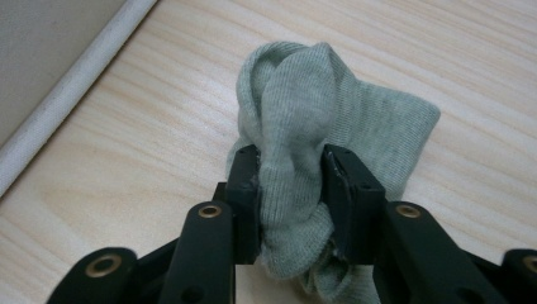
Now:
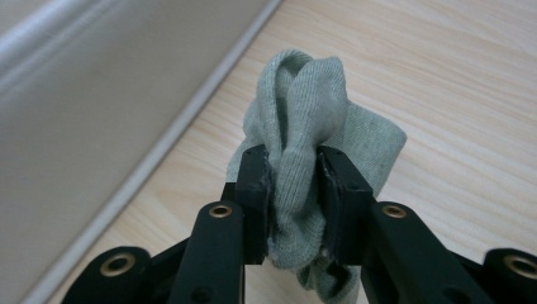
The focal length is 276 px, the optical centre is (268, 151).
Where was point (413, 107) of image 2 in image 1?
[417, 54]
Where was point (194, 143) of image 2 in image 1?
[102, 113]
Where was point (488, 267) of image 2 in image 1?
on the gripper
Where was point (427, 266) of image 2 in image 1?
on the gripper
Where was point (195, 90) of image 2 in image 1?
[97, 29]
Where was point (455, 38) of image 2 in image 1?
out of view
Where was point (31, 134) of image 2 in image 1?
out of view
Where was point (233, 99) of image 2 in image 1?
[163, 45]
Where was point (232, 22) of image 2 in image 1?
out of view
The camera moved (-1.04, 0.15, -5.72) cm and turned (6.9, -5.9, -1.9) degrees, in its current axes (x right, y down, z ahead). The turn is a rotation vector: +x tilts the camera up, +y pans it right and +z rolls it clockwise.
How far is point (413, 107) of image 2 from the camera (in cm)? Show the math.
Same point in image 1: (417, 54)
Lens distortion: small
With the camera's turn undone = (417, 54) rotated by (-6.9, 5.9, 1.9) degrees = (453, 91)
Parallax in x = 453 - 413 = 40 px
Pixels from centre = 453 - 268 = 185 px
Depth = (focal length * move right - pixels from centre * move ahead) / parallax = (276 * (-1.04) - 185 * (-5.72)) / 40 = (-287.04 - (-1058.2)) / 40 = 771.16 / 40 = 19.3 cm
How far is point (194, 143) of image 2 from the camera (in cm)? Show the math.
Same point in image 1: (102, 113)
Lens distortion: small
With the camera's turn undone = (102, 113) rotated by (-6.9, 5.9, 1.9) degrees = (141, 143)
Parallax in x = 141 - 194 = -53 px
Pixels from centre = 141 - 268 = -127 px
Depth = (focal length * move right - pixels from centre * move ahead) / parallax = (276 * (-1.04) - (-127) * (-5.72)) / (-53) = (-287.04 - 726.44) / (-53) = -1013.48 / (-53) = 19.1 cm
